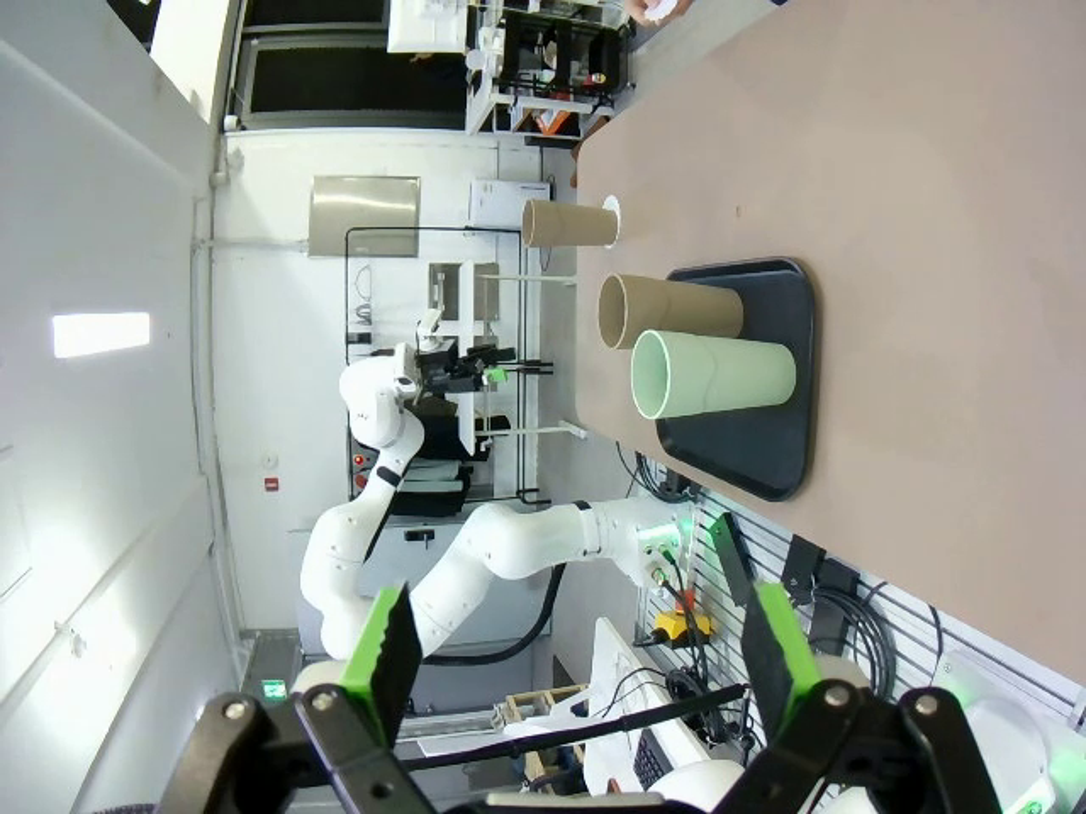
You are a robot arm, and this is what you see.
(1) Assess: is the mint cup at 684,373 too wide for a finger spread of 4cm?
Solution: Yes
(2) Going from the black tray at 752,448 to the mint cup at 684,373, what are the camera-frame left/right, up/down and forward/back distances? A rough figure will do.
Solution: Left 11cm, up 8cm, back 13cm
